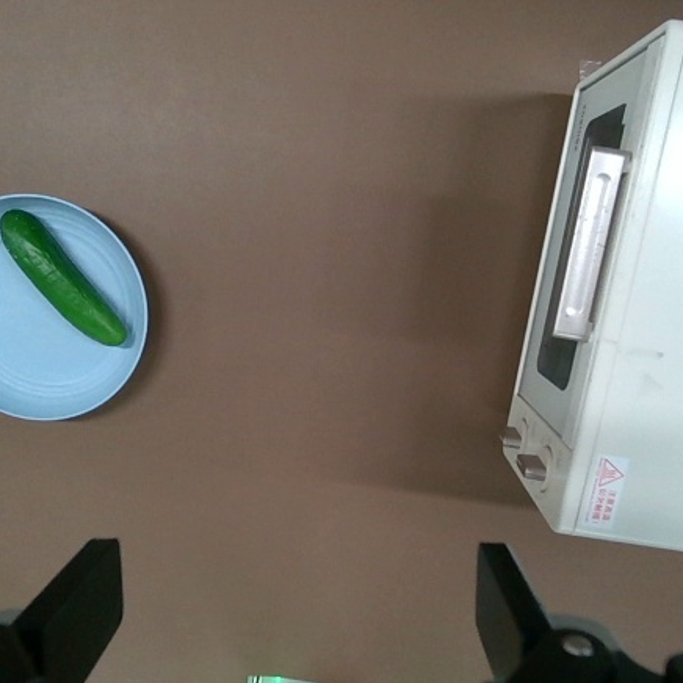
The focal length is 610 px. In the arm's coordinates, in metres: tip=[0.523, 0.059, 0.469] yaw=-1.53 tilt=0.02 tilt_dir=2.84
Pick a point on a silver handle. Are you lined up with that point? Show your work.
Silver handle: pixel (572, 320)
Where the gripper would land: (344, 320)
Offset right in the picture ≈ 0.165 m
Offset up in the picture ≈ 0.020 m
Picture right, in the arm's axes = (cos(yaw), sin(yaw)) = (cos(-1.53), sin(-1.53)) = (0.041, -0.999)
Picture up, in the arm's axes = (-sin(yaw), cos(yaw)) = (0.999, 0.041)
Move = offset right × picture right + offset up × picture up = 0.165 × (0.041, -0.999) + 0.020 × (0.999, 0.041) = (0.027, -0.164) m
New position = tip + move = (0.523, 0.059) + (0.027, -0.164) = (0.550, -0.105) m
Length of the move = √(0.027² + (-0.164)²) = 0.166 m
Lined up (within 0.02 m)? 0.166 ≥ 0.02, so no
